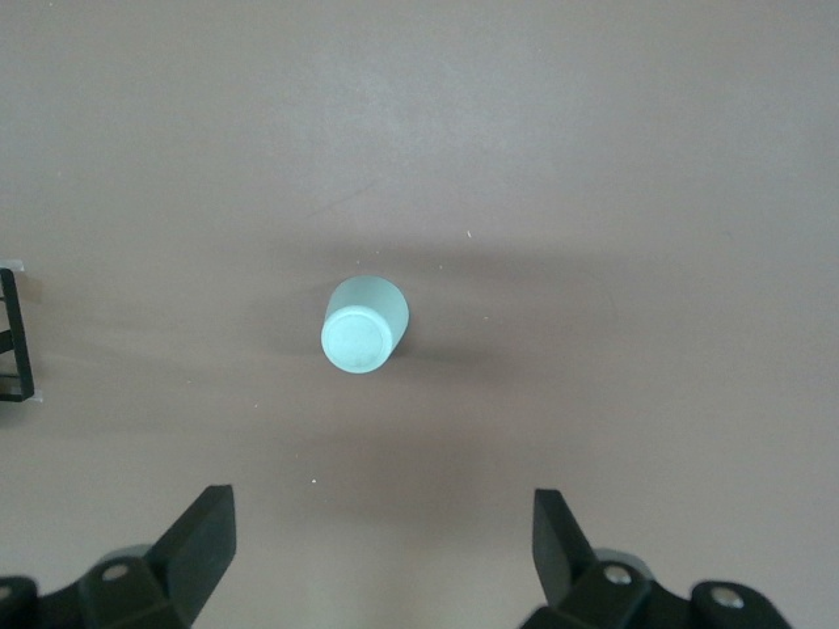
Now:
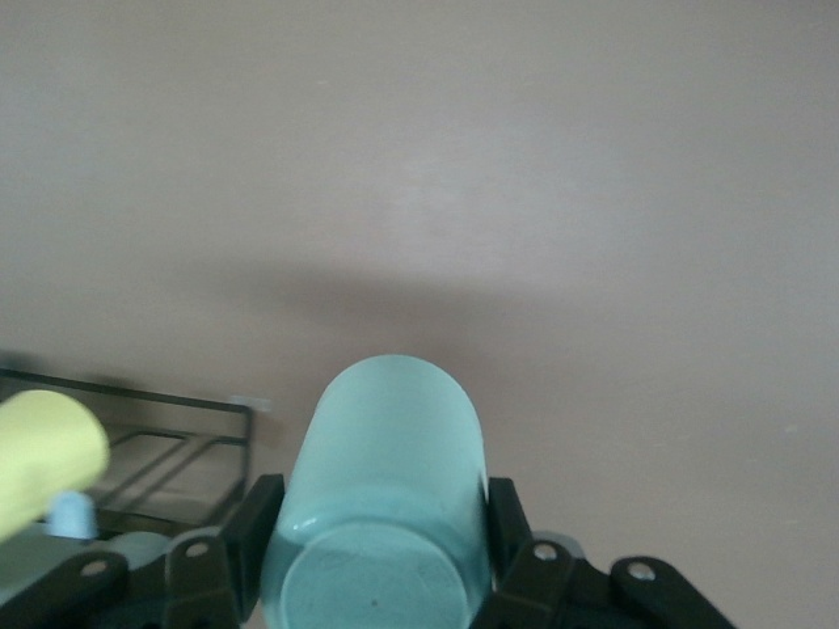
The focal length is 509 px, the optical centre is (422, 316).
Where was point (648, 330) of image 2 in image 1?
[324, 159]
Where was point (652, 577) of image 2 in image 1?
on the gripper
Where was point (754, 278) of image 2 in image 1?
[407, 99]
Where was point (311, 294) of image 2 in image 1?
[31, 161]
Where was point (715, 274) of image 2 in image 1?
[372, 100]
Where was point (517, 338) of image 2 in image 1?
[213, 180]
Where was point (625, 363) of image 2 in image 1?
[311, 192]
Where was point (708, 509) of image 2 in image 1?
[411, 315]
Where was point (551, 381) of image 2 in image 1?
[251, 216]
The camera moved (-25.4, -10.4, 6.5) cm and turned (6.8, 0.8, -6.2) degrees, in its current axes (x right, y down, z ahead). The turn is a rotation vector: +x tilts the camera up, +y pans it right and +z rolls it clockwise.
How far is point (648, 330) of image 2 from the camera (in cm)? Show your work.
Same point in image 1: (324, 159)
Lens distortion: small
With the camera's turn undone = (324, 159) rotated by (-6.8, -0.8, 6.2) degrees = (334, 213)
Disparity in x = 334 - 648 = -314 px
Pixels from centre = 334 - 422 = -88 px
Depth = (focal length * move right - pixels from centre * move ahead) / disparity = (509 * (-25.4) - (-88) * 6.5) / (-314) = (-12928.6 - (-572)) / (-314) = -12356.6 / (-314) = 39.4 cm
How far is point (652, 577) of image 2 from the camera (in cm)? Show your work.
Same point in image 1: it moves with the camera, so can't triangulate
Estimated depth ~ 10.1 cm
